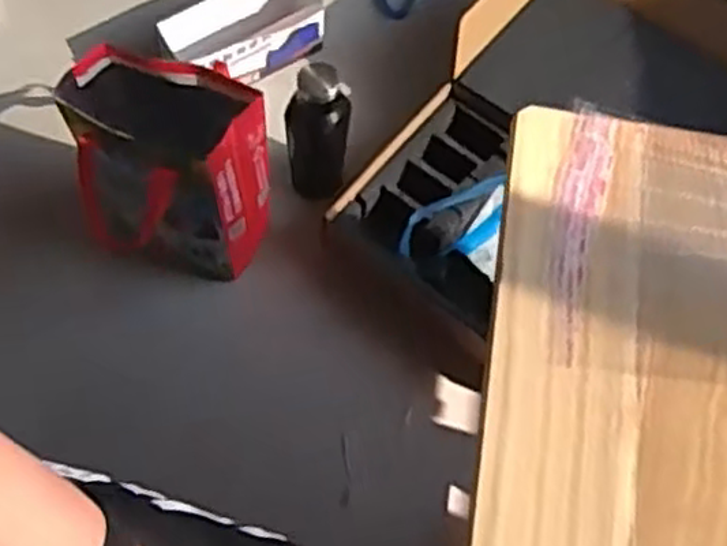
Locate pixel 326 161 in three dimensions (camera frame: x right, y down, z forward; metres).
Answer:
(-0.044, -0.133, 1.095)

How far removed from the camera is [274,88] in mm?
1287

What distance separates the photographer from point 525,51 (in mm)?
1209

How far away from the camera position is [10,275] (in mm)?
1151

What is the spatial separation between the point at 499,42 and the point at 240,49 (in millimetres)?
341

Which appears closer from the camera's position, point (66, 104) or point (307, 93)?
point (66, 104)

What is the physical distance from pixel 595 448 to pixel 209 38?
863 mm

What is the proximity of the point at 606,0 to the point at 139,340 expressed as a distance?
0.744m

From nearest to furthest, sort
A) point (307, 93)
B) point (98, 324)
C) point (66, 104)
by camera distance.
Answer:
1. point (66, 104)
2. point (307, 93)
3. point (98, 324)

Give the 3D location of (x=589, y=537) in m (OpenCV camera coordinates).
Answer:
(0.129, 0.151, 0.528)

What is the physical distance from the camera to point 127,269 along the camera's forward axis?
3.748ft

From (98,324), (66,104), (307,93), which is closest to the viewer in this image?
(66,104)

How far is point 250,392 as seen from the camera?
3.734 feet

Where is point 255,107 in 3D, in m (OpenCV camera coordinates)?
(-0.110, -0.168, 0.924)

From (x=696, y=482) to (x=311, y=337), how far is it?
2.137 feet

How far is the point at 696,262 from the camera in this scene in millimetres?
593

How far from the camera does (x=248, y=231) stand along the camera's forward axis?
3.385 ft

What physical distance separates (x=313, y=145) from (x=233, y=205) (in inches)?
5.97

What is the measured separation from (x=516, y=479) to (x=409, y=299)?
0.592m

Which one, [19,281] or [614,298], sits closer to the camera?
[614,298]

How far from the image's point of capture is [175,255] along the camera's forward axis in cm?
109.1

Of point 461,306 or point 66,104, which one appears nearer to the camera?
point 66,104

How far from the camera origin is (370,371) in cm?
111.4
